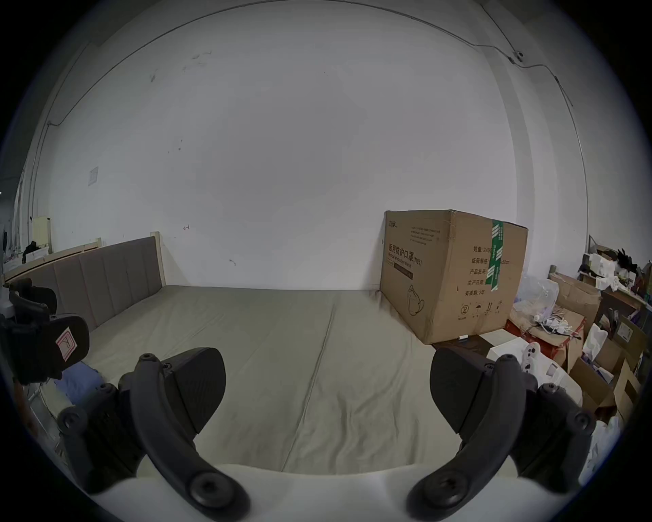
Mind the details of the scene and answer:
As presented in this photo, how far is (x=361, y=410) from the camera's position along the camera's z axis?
14.61 inches

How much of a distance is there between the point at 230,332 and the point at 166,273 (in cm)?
89.6

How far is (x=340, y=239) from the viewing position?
1.125 meters

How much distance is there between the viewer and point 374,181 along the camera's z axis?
1.052 metres

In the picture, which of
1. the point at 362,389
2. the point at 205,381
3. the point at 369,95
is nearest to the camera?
the point at 205,381

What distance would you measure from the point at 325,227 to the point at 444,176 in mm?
875

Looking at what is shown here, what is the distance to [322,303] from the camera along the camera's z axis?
982 mm

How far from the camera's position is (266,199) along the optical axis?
1.037m

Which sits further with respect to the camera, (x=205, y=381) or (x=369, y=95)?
(x=369, y=95)

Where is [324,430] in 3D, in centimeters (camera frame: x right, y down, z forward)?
(-0.4, 36.7, 31.4)

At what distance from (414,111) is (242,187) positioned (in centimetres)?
121.2

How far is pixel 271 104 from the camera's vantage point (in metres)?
0.891

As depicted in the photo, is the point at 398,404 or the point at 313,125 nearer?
the point at 398,404

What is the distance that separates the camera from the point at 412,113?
3.069ft

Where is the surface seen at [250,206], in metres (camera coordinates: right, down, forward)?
(-0.440, -0.321, 1.037)

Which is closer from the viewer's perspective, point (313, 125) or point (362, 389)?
point (362, 389)

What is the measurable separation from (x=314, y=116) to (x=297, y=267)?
0.927 metres

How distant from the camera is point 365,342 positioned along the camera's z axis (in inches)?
25.67

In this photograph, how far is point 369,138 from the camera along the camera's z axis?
98.5cm

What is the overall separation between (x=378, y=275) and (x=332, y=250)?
33.8 cm

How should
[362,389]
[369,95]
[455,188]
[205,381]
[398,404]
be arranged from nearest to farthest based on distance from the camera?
[205,381] → [398,404] → [362,389] → [369,95] → [455,188]

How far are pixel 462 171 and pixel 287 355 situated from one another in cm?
150.9

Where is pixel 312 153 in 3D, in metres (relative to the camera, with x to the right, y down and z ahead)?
(-0.074, -0.615, 0.994)
